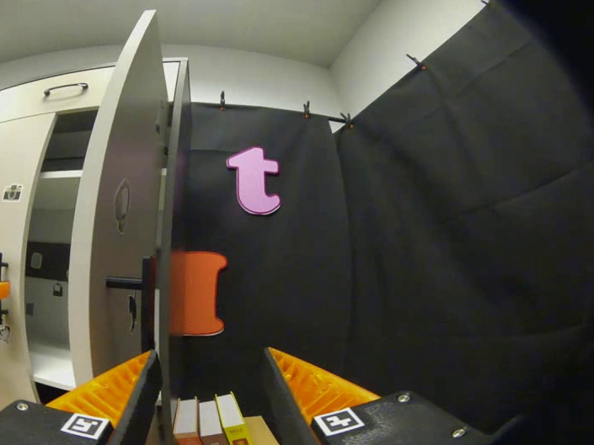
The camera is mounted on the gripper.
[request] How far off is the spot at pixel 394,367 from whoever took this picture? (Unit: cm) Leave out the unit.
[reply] 63.7
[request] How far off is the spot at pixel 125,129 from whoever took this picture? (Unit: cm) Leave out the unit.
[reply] 15.2
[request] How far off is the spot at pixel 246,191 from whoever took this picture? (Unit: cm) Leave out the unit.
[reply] 80.1
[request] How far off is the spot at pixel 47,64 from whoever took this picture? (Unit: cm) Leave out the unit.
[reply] 106.8
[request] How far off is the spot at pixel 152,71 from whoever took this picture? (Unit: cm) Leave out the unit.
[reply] 21.8
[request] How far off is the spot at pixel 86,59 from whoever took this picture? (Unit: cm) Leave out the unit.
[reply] 123.7
